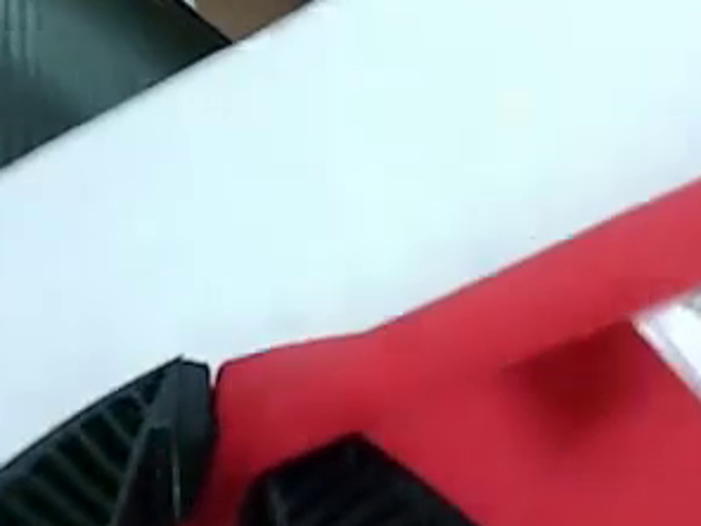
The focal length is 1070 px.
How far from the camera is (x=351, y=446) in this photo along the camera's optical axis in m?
0.118

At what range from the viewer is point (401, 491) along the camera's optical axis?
109 millimetres

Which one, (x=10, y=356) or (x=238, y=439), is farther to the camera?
(x=10, y=356)

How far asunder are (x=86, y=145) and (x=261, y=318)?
9.7 centimetres

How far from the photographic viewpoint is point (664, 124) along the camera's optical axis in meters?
0.296

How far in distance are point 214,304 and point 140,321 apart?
0.026m

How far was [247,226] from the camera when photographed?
33.3cm

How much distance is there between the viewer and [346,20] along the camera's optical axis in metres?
0.343

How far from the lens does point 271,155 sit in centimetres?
33.8

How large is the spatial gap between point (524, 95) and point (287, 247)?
3.23 inches

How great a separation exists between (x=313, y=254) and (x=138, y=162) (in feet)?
0.249

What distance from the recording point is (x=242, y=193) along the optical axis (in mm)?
337

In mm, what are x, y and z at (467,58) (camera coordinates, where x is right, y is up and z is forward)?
(35, 61, 323)

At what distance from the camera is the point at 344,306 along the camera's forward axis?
314 mm

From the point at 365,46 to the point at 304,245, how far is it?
0.218 feet

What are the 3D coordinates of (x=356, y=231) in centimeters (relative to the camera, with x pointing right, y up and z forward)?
(0.2, 0.9, 31.9)

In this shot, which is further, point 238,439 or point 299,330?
point 299,330

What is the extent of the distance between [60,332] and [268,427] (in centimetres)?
24.3

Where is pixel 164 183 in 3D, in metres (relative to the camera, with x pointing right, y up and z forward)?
(-0.061, 0.026, 0.349)

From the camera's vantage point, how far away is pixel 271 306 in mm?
322
